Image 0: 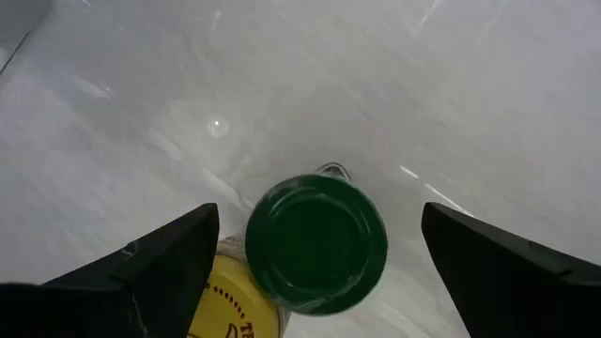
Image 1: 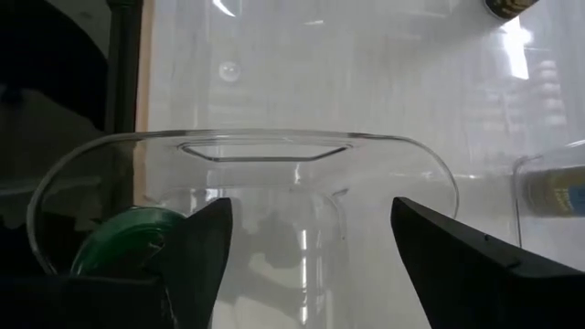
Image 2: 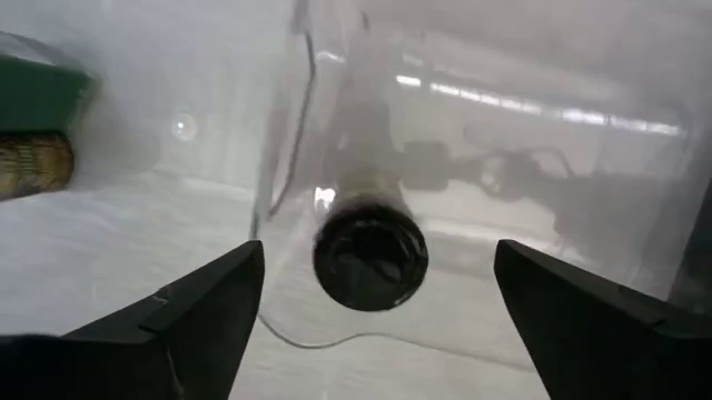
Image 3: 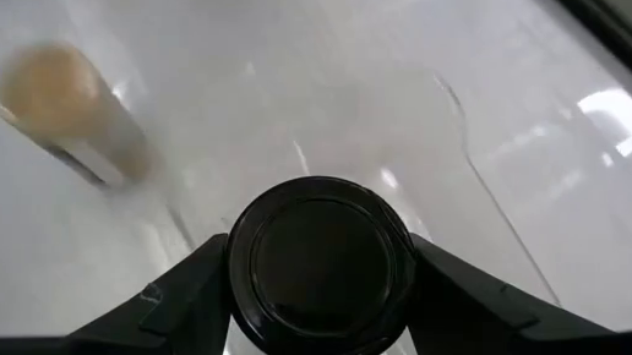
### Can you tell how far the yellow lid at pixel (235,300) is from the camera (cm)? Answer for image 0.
10.0 cm

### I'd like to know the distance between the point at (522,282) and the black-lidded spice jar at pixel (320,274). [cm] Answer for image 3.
26.8 cm

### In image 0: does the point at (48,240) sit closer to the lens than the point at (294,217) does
No

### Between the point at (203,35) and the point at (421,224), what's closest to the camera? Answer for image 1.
The point at (421,224)

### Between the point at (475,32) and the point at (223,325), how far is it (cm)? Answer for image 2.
22.6 cm

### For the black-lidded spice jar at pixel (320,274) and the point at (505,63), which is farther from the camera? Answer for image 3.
The point at (505,63)

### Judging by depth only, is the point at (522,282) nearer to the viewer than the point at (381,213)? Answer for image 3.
No

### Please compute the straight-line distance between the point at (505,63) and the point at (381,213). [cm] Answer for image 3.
34.1 cm

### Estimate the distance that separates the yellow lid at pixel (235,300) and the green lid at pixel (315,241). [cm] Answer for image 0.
3.4 cm

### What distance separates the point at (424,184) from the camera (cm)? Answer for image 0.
19.9 cm

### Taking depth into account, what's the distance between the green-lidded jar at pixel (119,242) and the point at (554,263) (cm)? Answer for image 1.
11.4 cm

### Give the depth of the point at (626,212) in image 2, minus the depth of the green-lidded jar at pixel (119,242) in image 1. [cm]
15.4 cm

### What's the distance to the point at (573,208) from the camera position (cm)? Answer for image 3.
32.6 cm

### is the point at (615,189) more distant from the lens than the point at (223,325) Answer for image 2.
Yes

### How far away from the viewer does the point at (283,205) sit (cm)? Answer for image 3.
9.5 cm

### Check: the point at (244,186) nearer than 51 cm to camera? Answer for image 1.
Yes

